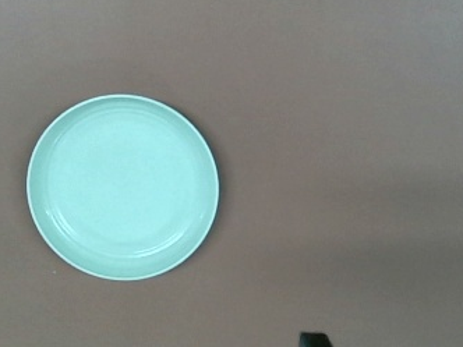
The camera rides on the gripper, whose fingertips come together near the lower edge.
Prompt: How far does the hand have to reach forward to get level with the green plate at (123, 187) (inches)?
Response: 16 in

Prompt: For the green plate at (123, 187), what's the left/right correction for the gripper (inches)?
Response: 2 in to the left

